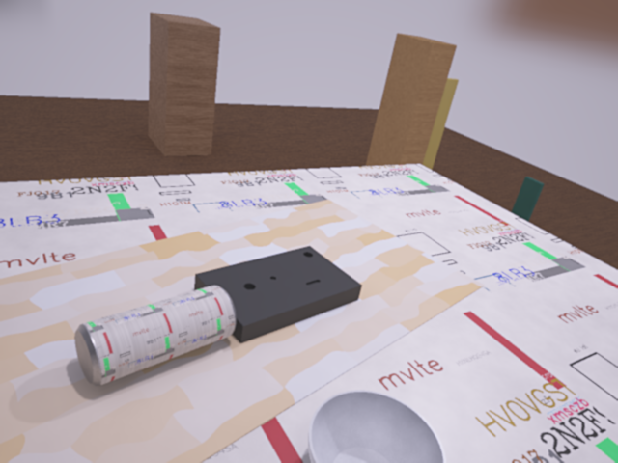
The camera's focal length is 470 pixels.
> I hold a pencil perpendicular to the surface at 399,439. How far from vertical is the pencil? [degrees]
53 degrees.
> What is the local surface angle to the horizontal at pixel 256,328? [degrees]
90 degrees.
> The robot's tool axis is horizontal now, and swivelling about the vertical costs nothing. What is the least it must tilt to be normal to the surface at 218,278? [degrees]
90 degrees.
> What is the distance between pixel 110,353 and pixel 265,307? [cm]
16.4 cm.
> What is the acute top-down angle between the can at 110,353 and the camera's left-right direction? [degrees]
41 degrees.
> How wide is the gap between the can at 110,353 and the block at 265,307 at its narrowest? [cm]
0.6 cm.
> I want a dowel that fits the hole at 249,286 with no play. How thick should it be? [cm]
1.3 cm.
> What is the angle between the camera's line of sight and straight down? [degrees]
63 degrees.
